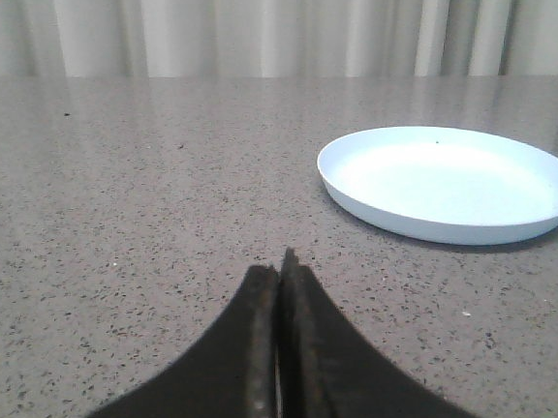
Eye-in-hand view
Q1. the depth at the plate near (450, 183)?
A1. About 374 mm.

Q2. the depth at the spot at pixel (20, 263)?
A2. About 276 mm.

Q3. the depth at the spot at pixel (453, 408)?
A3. About 65 mm.

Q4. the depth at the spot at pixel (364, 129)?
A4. About 501 mm.

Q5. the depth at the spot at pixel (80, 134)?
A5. About 482 mm.

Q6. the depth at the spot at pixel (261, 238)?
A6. About 300 mm.

